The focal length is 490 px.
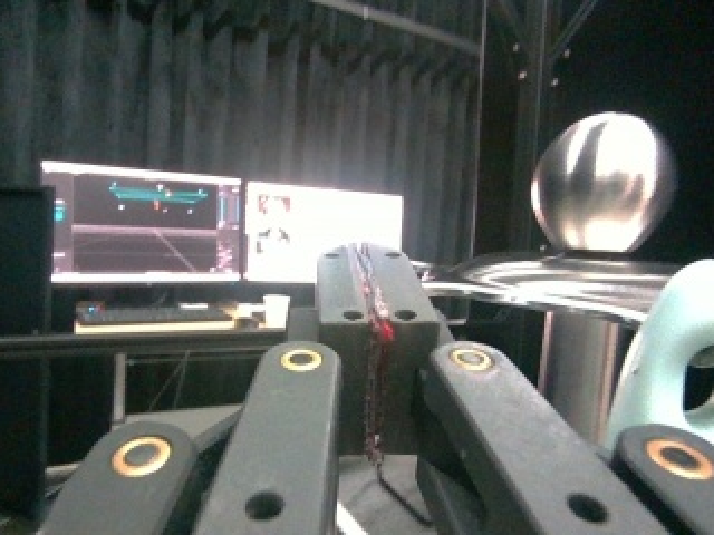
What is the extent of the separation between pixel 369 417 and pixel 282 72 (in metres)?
2.251

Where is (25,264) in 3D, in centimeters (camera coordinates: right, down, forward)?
(-93.2, -0.9, 127.6)

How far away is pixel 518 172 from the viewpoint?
152.8 centimetres

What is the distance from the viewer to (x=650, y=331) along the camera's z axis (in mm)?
74

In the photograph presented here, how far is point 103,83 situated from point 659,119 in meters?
1.824

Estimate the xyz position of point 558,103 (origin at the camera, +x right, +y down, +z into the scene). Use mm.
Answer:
(594, -487, 1493)

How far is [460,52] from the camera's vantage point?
2.668 m

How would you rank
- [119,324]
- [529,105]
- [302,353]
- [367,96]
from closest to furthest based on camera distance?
[302,353] < [119,324] < [529,105] < [367,96]

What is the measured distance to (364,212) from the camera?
5.866 feet

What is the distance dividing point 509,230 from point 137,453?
1.579 meters

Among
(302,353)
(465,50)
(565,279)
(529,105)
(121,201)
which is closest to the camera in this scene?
(302,353)

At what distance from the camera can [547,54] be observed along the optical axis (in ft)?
4.891

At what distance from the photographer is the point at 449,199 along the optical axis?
2.670m

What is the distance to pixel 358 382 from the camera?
8.4 centimetres

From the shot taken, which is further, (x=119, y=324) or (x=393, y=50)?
(x=393, y=50)

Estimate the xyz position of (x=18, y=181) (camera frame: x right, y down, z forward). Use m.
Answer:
(-1.220, -0.311, 1.633)

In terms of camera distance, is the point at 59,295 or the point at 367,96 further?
the point at 367,96

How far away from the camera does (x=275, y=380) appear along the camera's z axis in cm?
6.7

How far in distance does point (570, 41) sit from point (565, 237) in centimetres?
158.4

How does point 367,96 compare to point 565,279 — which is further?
point 367,96

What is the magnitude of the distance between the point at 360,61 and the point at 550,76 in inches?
43.07

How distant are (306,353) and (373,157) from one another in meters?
2.392

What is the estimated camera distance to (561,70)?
58.80 inches
